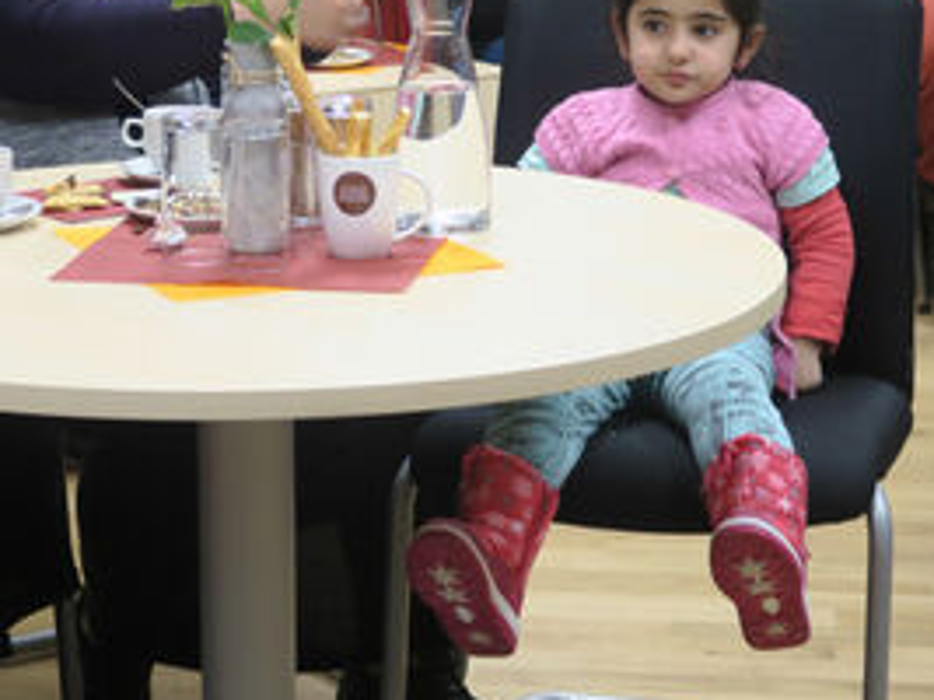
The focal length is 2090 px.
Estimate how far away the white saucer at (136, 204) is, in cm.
199.3
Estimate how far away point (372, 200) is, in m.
1.779
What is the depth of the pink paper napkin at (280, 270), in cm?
177.3
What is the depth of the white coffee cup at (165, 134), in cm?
210.7
